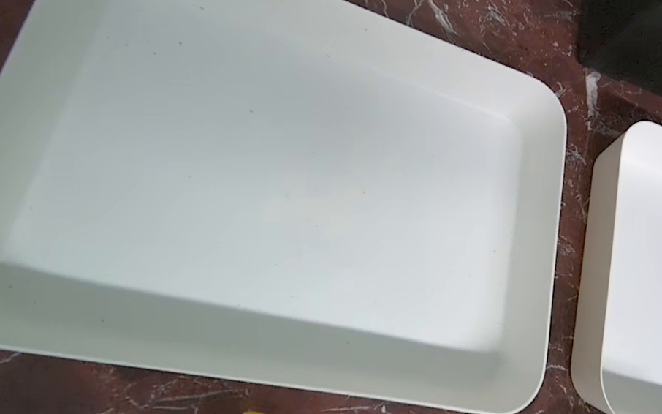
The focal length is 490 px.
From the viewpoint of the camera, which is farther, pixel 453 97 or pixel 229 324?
pixel 453 97

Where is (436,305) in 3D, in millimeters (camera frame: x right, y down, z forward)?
(64, 55, 288)

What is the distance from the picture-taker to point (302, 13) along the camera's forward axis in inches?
11.40

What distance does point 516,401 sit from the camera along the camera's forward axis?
247 mm

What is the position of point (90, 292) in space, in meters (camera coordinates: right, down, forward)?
(-0.105, 0.037, 0.270)

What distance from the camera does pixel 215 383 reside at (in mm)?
270

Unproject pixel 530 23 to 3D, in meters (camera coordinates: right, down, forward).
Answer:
(0.149, -0.130, 0.342)

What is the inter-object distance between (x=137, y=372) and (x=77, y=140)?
109 mm

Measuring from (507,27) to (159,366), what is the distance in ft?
0.945

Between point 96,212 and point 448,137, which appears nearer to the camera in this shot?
point 96,212

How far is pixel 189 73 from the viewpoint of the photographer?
0.974 feet

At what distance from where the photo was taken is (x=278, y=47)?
0.306 metres

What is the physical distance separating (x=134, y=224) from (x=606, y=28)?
0.309 m

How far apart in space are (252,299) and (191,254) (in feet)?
0.121

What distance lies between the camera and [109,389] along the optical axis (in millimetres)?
265

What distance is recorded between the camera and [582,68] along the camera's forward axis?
1.120 ft

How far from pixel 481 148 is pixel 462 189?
31 mm

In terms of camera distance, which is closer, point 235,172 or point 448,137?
point 235,172

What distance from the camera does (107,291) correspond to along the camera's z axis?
27.1cm

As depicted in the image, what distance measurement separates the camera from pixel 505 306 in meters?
0.292

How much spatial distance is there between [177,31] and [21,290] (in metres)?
0.139
